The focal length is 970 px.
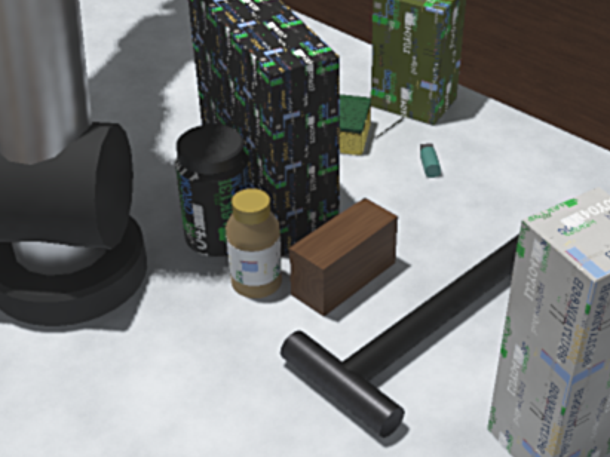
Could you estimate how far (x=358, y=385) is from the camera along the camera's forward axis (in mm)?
723

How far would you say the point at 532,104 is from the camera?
7.175 feet

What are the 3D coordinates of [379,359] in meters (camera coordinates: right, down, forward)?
(0.057, 0.102, 0.749)

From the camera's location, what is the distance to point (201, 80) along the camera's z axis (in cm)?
91.7

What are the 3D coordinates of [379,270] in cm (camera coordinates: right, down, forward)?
(6.5, 3.7, 85.0)

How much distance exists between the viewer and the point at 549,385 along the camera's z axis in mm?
622

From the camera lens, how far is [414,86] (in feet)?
3.322

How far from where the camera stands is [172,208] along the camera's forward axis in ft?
3.051

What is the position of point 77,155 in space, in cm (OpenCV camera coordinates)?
(-16.8, -5.5, 74.9)

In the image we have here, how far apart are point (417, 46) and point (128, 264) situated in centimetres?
37.3

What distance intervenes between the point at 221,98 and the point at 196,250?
136mm

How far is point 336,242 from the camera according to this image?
2.643 feet

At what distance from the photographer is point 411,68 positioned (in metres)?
1.002

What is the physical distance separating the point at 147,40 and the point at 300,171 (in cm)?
42.6

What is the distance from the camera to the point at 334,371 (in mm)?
734

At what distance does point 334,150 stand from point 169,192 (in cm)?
19.7
